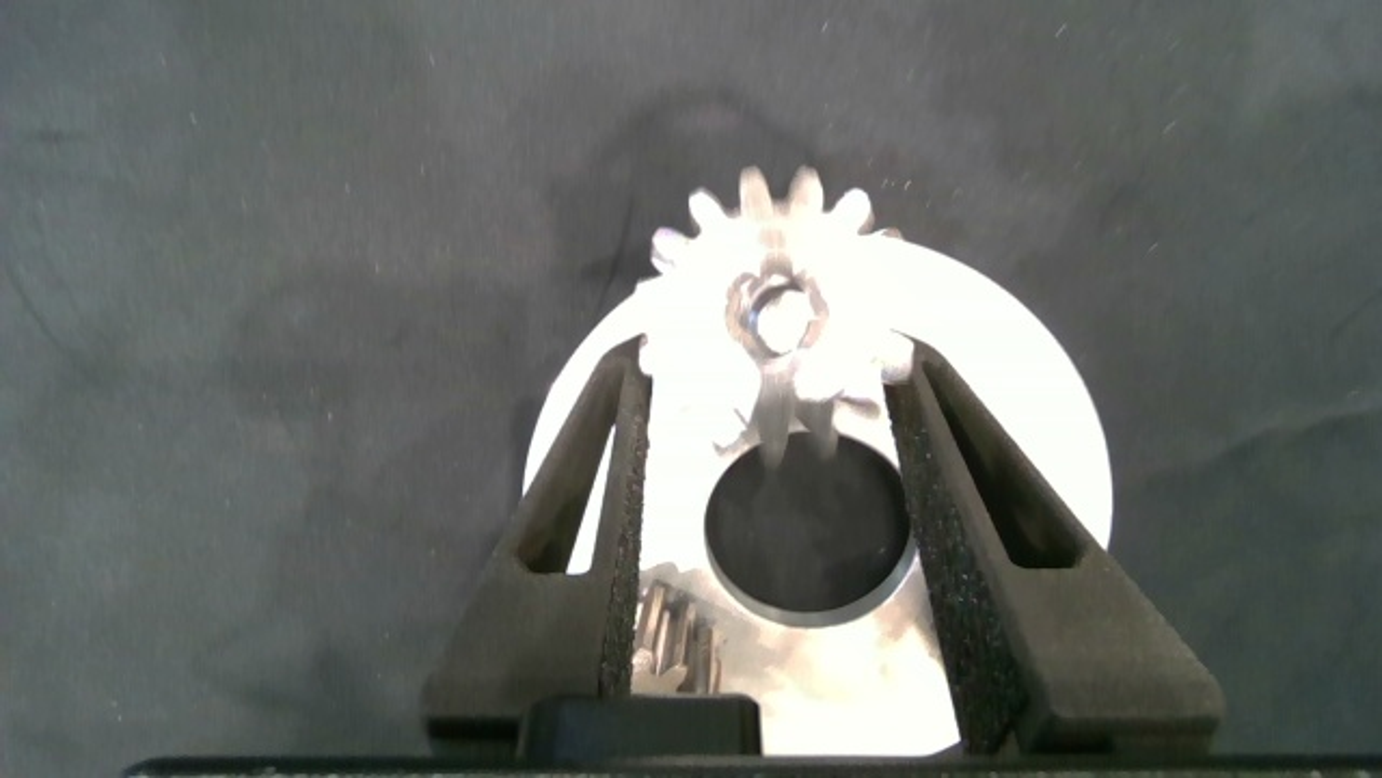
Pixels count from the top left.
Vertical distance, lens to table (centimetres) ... 16.2
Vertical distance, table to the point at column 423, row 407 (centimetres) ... 0.0
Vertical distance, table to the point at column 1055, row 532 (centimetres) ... 8.4
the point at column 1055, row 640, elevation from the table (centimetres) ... 9.9
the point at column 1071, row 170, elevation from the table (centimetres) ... 0.0
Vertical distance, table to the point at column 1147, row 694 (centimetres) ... 10.4
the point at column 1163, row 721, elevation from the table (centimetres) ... 10.5
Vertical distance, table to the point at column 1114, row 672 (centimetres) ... 10.2
